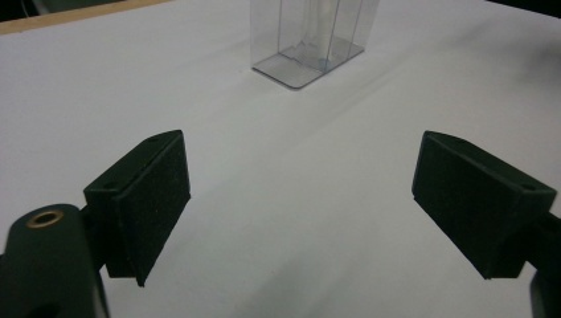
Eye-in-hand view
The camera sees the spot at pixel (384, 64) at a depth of 12 inches.
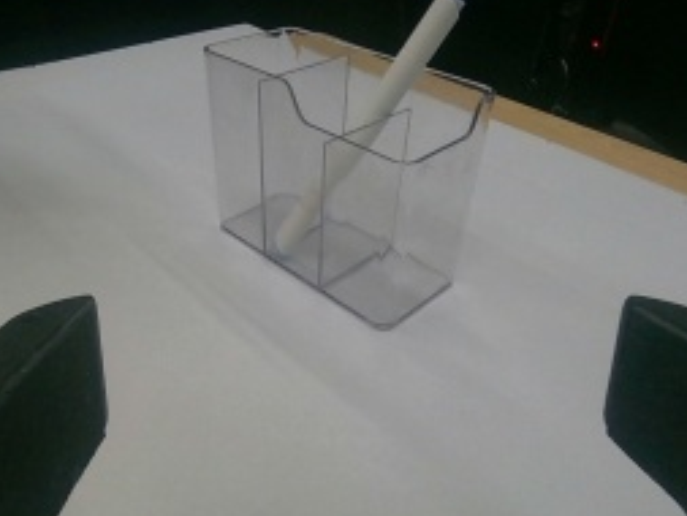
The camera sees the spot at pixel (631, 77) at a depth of 72 inches.
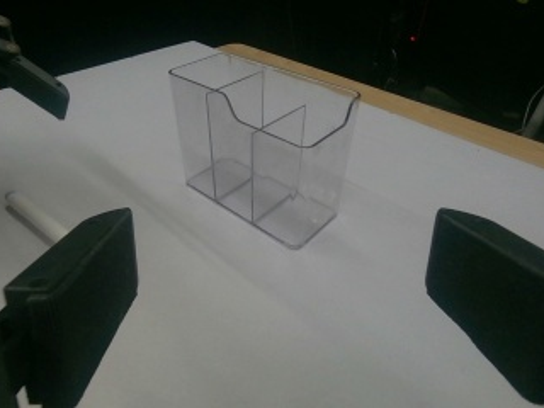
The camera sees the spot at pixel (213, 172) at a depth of 11 inches.
